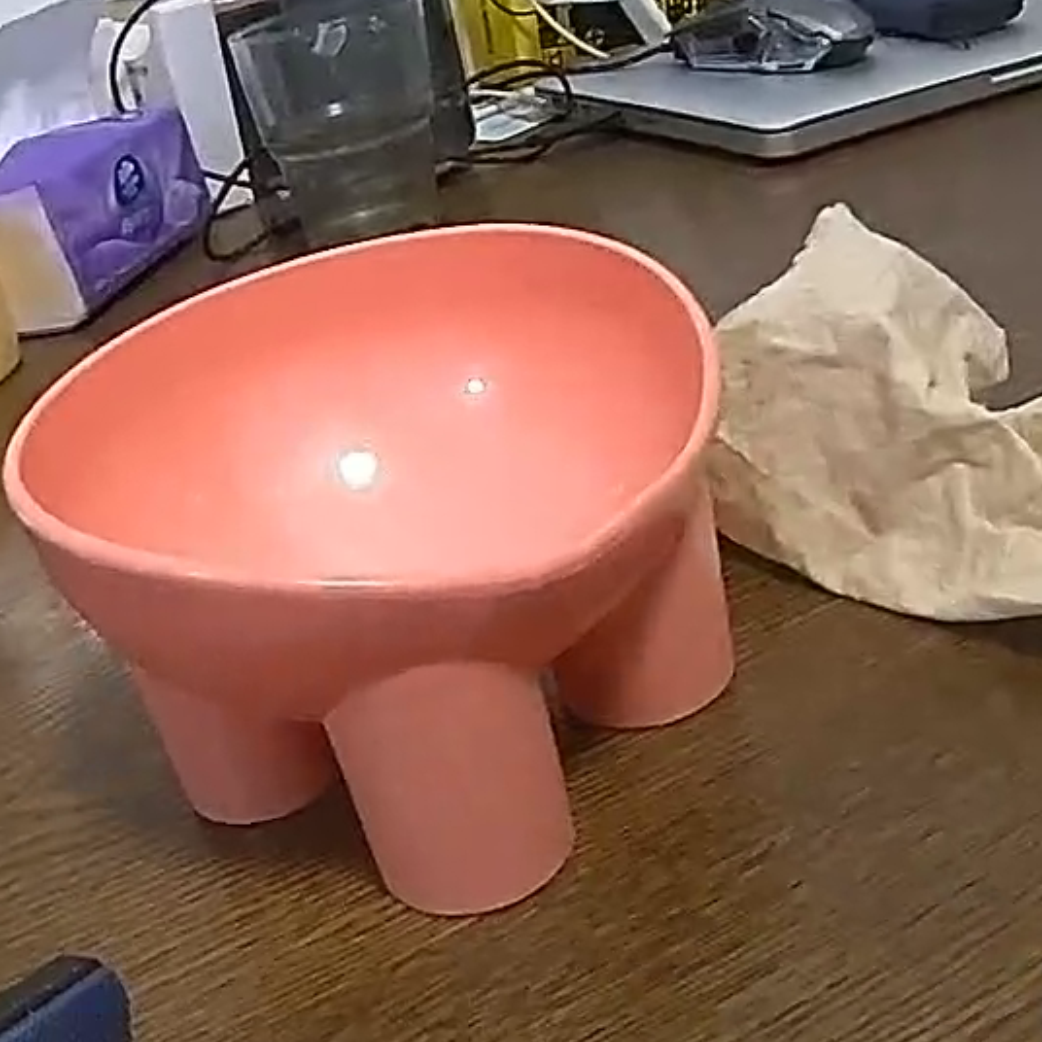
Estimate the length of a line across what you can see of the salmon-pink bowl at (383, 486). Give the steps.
Actual size ≈ 12.7 cm
Edges: (152, 723), (719, 368)
Size in pixels = √((719 − 152)² + (723 − 368)²) = 669 px
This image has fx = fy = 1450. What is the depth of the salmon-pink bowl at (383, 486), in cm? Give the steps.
Depth = focal length × actual size / size in pixels = 1450 × 12.7 / 669 = 27.5 cm
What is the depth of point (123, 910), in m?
0.269
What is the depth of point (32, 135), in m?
0.611
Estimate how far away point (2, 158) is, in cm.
58.3
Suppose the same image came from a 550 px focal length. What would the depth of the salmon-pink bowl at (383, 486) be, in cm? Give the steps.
Depth = focal length × actual size / size in pixels = 550 × 12.7 / 669 = 10.4 cm
